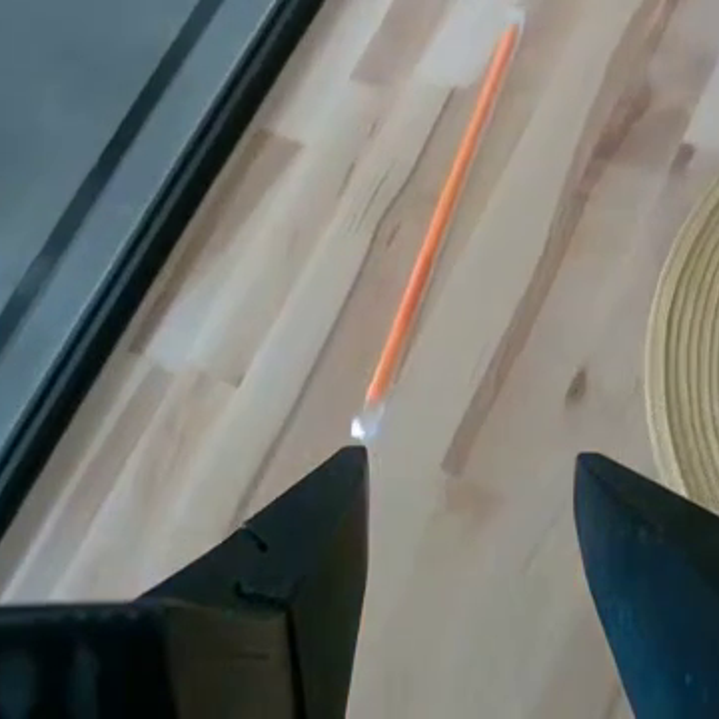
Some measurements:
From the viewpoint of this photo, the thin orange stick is 40.8 cm away.
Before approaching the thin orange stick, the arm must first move 4.2 cm to the right and 10.3 cm up.
